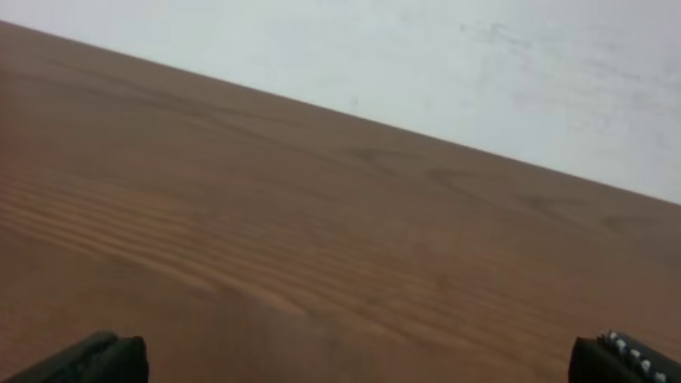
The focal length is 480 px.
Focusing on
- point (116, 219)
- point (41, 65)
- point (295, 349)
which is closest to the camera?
point (295, 349)

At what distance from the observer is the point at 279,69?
60.8cm

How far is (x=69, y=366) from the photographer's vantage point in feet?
0.251

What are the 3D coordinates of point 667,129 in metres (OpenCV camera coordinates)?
(0.400, -0.075, 0.562)

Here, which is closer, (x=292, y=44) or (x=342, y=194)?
(x=342, y=194)

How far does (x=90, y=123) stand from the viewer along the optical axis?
47.0 centimetres

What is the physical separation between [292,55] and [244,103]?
86 millimetres

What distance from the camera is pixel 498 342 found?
33.6cm

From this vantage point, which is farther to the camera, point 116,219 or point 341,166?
point 341,166

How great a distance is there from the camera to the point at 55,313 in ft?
0.937

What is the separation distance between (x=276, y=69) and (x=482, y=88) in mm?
257

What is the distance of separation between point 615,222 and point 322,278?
1.207 feet

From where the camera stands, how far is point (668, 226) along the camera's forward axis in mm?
546

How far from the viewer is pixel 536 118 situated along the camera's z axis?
58.2cm

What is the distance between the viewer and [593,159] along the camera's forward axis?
23.40 inches

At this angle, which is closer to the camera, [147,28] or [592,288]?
[592,288]

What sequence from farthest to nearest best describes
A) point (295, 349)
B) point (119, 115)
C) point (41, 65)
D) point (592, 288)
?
point (41, 65) → point (119, 115) → point (592, 288) → point (295, 349)

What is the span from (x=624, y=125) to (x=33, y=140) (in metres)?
0.636

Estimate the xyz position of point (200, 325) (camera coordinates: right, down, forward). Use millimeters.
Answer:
(-87, 83, 299)

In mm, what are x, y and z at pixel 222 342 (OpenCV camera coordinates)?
(-71, 91, 291)

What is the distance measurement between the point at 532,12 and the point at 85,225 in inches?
19.35

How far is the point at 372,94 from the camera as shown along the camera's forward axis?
0.603m

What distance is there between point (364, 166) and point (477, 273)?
0.175 meters
